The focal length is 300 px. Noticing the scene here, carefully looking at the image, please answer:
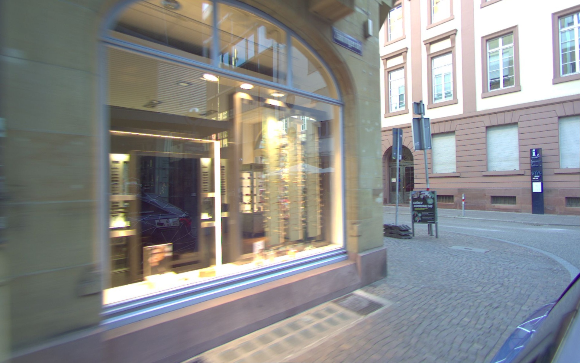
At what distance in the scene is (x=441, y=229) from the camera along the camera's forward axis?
9164 mm

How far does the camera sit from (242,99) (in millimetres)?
3702

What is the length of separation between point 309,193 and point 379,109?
5.53 ft

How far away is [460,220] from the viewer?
1213cm

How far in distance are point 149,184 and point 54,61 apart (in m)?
1.54

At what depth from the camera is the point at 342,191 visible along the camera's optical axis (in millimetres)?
4360

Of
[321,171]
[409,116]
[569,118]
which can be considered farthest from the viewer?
[409,116]

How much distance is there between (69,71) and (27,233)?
6.28 meters

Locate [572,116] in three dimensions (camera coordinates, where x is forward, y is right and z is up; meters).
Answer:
(12.75, 12.18, 2.52)

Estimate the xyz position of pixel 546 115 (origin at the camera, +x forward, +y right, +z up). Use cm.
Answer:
(1321, 1147, 266)

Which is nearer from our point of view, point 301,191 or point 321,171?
point 301,191

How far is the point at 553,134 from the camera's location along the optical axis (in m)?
13.0

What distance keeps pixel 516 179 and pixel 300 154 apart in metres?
14.5

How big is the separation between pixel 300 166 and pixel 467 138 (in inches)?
578

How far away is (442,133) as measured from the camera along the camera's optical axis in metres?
16.7

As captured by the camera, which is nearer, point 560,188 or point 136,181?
point 136,181

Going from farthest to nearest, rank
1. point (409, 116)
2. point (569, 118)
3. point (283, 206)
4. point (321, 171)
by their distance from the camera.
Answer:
point (409, 116) → point (569, 118) → point (321, 171) → point (283, 206)

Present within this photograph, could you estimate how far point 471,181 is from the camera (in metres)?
15.4

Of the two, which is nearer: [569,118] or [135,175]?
[135,175]

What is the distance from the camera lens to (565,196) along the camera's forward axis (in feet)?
41.8

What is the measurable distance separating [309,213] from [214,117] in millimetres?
4221

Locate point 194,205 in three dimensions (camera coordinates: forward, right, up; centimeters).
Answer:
(358, -110, -31)

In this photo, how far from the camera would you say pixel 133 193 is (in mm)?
3100
